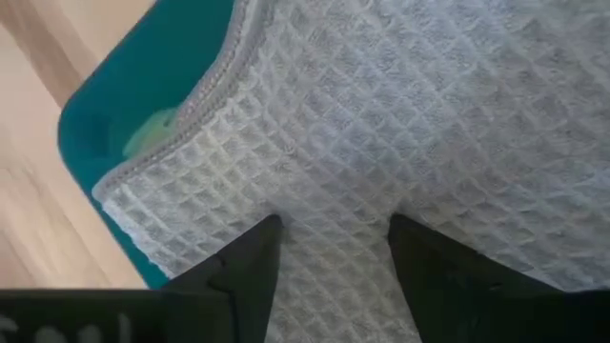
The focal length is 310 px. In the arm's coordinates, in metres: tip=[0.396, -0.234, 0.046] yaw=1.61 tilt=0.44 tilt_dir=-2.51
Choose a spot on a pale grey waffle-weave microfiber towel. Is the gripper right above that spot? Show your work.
Pale grey waffle-weave microfiber towel: pixel (400, 114)
Where the gripper would land: (335, 226)
Offset right in the image ≈ 0.021 m
Offset up in the image ≈ 0.036 m
Image right, in the arm's axes = (cos(yaw), sin(yaw)) = (cos(1.61), sin(1.61)) = (-0.039, 0.999)
Image up, in the arm's axes = (-sin(yaw), cos(yaw)) = (-0.999, -0.039)
Move = offset right × image right + offset up × image up = 0.021 × (-0.039, 0.999) + 0.036 × (-0.999, -0.039) = (-0.037, 0.020) m
Target = tip + move = (0.396, -0.234) + (-0.037, 0.020) = (0.359, -0.214) m
Length of the move = √((-0.037)² + 0.020²) = 0.042 m
Lined up (within 0.02 m)? 0.042 ≥ 0.02, so no
